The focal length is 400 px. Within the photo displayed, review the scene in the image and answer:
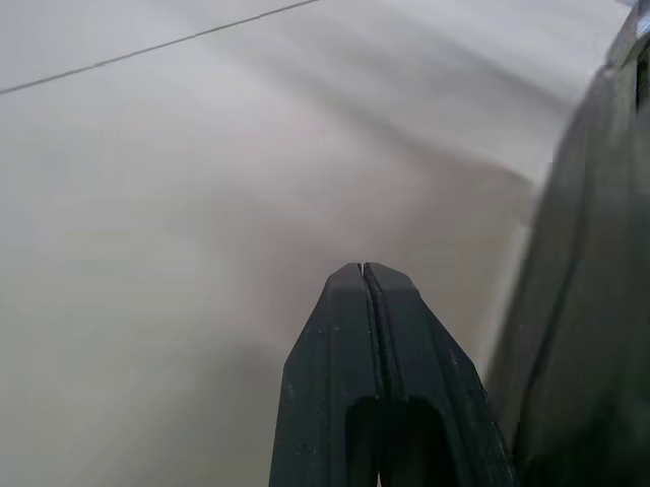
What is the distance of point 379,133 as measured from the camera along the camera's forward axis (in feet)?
0.679

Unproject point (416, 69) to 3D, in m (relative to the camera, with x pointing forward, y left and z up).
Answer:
(0.263, -0.059, 0.115)

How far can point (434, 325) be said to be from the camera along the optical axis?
2.74 inches

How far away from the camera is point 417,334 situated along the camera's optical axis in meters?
0.067

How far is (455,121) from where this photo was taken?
0.758 feet

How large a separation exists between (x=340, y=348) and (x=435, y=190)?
13.9cm

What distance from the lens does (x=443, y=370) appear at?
63mm

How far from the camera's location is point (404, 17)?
1.041 ft

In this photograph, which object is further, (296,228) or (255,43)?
(255,43)

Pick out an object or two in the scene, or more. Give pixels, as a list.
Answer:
- lid (593, 303)

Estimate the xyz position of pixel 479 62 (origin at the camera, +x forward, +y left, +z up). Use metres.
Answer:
(0.292, -0.111, 0.133)

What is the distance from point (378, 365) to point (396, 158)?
14.9 cm

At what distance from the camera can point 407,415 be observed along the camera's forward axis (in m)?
0.060

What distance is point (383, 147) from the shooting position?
0.200 meters

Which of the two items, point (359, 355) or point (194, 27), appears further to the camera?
point (194, 27)

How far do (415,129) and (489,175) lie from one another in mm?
45

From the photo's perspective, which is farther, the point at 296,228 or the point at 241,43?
the point at 241,43
